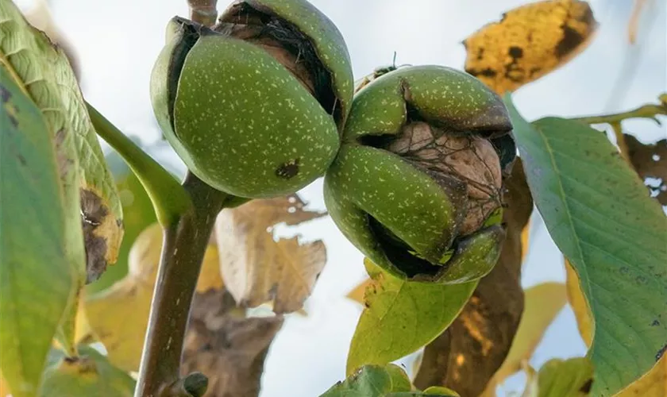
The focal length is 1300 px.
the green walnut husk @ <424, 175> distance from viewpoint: 11.6 in
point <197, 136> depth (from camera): 11.2 in
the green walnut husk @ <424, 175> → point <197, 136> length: 2.1 in
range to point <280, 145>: 11.4 in
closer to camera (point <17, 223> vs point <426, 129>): Point <17, 223>
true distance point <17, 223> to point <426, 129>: 4.6 in
